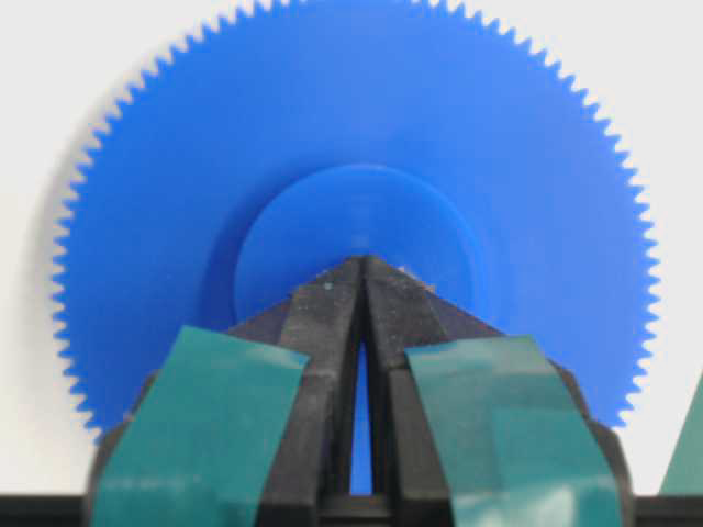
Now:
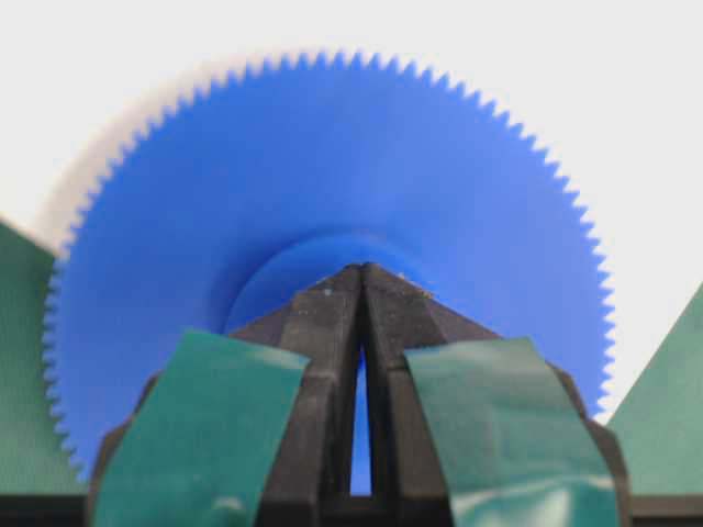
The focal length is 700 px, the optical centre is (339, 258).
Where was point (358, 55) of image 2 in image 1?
out of view
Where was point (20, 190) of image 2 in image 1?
out of view
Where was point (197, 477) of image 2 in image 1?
on the gripper
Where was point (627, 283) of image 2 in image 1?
out of view
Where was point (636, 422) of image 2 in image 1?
out of view
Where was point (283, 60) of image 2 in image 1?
out of view
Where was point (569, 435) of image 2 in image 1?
on the gripper
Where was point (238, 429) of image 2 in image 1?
on the gripper
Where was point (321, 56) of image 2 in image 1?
out of view
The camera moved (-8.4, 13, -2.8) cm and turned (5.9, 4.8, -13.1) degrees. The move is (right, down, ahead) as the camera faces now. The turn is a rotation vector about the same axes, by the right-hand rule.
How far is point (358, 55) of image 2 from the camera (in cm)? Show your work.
Match in image 1: out of view, so can't triangulate
Estimated depth ≈ 18.5 cm
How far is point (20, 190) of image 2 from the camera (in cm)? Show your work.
Match in image 1: out of view, so can't triangulate
Estimated depth ≈ 19.4 cm
